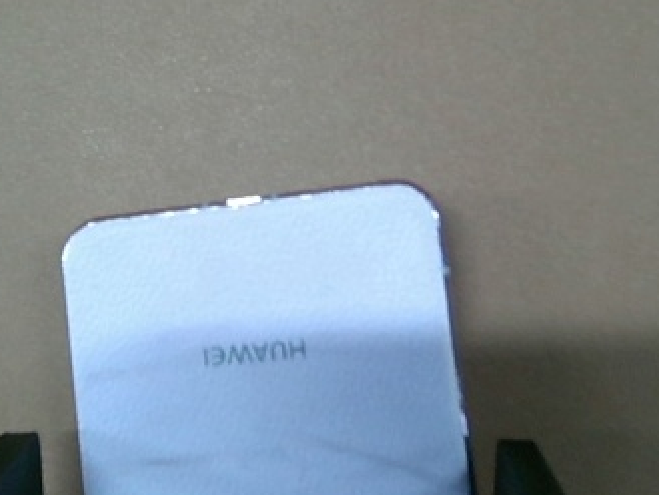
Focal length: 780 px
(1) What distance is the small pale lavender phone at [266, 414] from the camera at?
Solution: 15.2 centimetres
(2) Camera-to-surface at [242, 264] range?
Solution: 15.2 centimetres
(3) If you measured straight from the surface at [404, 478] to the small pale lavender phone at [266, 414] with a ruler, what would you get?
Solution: 2.9 centimetres
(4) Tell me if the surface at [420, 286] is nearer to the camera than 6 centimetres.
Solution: No
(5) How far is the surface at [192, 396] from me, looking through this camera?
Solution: 15.3 centimetres
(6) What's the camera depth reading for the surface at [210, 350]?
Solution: 15.3 centimetres
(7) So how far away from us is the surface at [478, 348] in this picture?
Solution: 16.3 centimetres
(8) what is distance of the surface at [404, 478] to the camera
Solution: 15.0 centimetres
